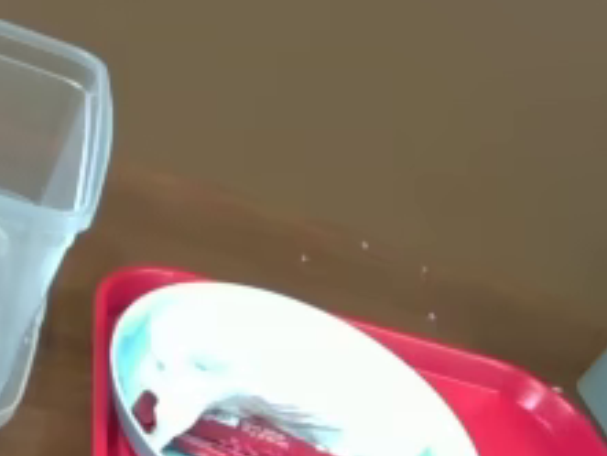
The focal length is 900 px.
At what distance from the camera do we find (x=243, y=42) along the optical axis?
587 millimetres

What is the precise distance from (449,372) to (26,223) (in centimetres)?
30.9

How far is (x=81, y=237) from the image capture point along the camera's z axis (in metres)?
0.493

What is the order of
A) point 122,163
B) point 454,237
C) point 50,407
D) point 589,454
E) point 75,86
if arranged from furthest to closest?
1. point 454,237
2. point 122,163
3. point 589,454
4. point 75,86
5. point 50,407

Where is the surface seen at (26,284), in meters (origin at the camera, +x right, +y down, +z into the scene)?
(-0.098, 0.020, 0.307)

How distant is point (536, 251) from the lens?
71.3 centimetres

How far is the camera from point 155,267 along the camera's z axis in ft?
1.532

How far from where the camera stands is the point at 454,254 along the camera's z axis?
0.701 metres

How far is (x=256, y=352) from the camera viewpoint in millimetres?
459

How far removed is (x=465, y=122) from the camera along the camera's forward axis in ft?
2.123

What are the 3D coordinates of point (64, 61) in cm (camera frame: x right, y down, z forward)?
(-11.8, -8.1, 43.4)

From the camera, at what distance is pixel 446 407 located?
0.455m

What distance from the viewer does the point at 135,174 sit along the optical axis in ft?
1.957

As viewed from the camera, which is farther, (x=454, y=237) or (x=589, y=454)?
(x=454, y=237)

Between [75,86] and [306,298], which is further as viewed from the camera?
[306,298]

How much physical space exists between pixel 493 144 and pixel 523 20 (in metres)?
0.089

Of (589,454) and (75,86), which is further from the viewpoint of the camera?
(589,454)

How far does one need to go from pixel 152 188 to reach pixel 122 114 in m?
0.054

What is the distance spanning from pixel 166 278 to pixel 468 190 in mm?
286

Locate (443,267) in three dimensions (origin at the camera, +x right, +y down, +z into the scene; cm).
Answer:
(10.4, 3.1, 68.8)

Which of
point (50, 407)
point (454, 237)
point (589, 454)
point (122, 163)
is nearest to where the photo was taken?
point (50, 407)

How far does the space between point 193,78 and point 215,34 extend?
0.032 metres

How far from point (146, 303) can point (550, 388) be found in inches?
10.33
